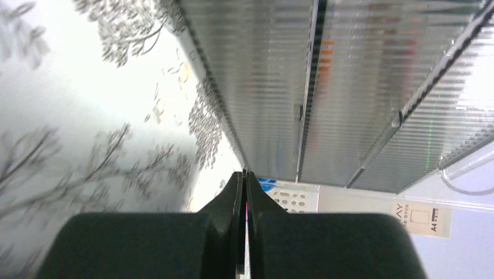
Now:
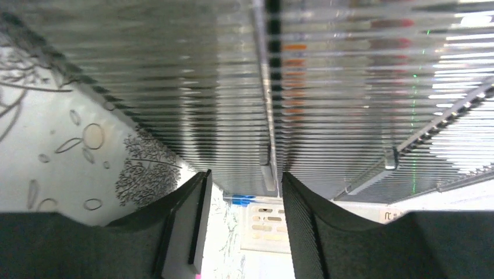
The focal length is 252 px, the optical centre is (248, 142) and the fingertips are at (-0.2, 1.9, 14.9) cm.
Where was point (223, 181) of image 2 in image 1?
[251, 156]
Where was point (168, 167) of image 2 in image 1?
[216, 124]
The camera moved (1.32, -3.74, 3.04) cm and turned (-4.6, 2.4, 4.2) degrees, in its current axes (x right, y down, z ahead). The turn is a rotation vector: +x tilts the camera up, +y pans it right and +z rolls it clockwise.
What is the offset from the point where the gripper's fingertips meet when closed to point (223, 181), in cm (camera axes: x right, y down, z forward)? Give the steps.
Same point in image 1: (251, 156)
Lens distortion: small
With the camera's turn undone = (251, 156) rotated by (4.6, -2.4, -4.2) degrees = (241, 136)
Disparity in y = 136 − 181 = -45 px
Pixels from centre = 136 − 142 = -6 px
Depth = (focal length × move down − pixels from centre × move ahead) / disparity = (252 × (-3.74) − (-6) × 3.04) / (-45) = (-942.48 − (-18.24)) / (-45) = -924.24 / (-45) = 20.5 cm
Right of the camera = (x − centre x) × depth / focal length = (223 − 248) × 20.5 / 252 = -2.0 cm
Down from the camera = (y − centre y) × depth / focal length = (181 − 142) × 20.5 / 252 = 3.2 cm
From the fingertips = (right, down, depth) − fingertips = (-2.0, 3.2, 20.5) − (-0.2, 1.9, 14.9) = (-1.8, 1.3, 5.6) cm
Between the fingers? no
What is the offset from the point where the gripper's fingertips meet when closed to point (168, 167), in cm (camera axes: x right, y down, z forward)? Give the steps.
Same point in image 1: (216, 124)
Lens distortion: small
With the camera's turn undone = (216, 124) rotated by (4.6, -2.4, -4.2) degrees = (203, 106)
Disparity in y = 106 − 167 = -61 px
Pixels from centre = 106 − 142 = -36 px
Depth = (focal length × move down − pixels from centre × move ahead) / disparity = (252 × (-3.74) − (-36) × 3.04) / (-61) = (-942.48 − (-109.44)) / (-61) = -833.04 / (-61) = 13.7 cm
Right of the camera = (x − centre x) × depth / focal length = (168 − 248) × 13.7 / 252 = -4.3 cm
Down from the camera = (y − centre y) × depth / focal length = (167 − 142) × 13.7 / 252 = 1.4 cm
From the fingertips = (right, down, depth) − fingertips = (-4.3, 1.4, 13.7) − (-0.2, 1.9, 14.9) = (-4.1, -0.5, -1.2) cm
Between the fingers? maybe
